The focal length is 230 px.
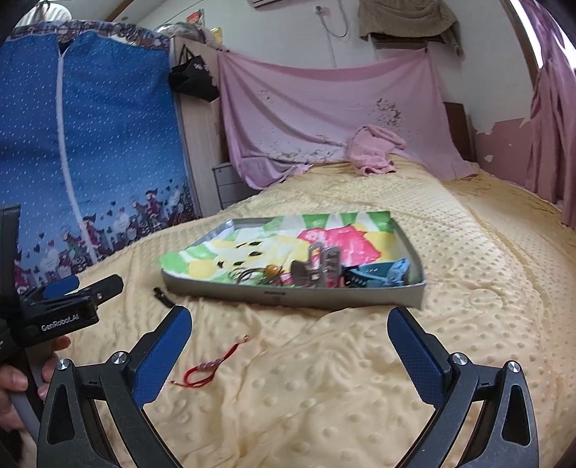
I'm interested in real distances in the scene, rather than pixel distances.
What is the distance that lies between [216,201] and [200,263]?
1305 mm

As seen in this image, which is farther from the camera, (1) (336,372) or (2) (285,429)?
(1) (336,372)

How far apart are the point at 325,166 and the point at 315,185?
39.8cm

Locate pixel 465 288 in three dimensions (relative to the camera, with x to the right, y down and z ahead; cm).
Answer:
(22.7, 6.7, 22.7)

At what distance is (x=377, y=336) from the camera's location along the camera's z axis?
0.19m

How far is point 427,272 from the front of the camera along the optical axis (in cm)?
28.2

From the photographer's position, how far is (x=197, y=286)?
273 mm

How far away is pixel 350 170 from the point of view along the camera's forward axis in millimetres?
1244

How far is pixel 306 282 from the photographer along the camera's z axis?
10.03 inches

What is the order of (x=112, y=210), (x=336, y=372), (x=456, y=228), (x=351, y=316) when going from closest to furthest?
(x=336, y=372)
(x=351, y=316)
(x=456, y=228)
(x=112, y=210)

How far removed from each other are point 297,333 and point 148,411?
0.541 feet

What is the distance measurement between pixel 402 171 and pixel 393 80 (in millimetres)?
923

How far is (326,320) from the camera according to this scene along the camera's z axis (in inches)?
8.50

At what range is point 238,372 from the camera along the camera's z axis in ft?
0.58

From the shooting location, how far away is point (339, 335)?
0.20 meters

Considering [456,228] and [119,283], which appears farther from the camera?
[456,228]

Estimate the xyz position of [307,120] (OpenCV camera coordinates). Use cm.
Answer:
(13.8, -79.7, 149.3)

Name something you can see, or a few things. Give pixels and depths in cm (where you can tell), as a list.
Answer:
- black hair clip (162, 297): 28.8 cm
- red string bracelet (206, 369)
- grey metal tray (281, 295): 24.3 cm
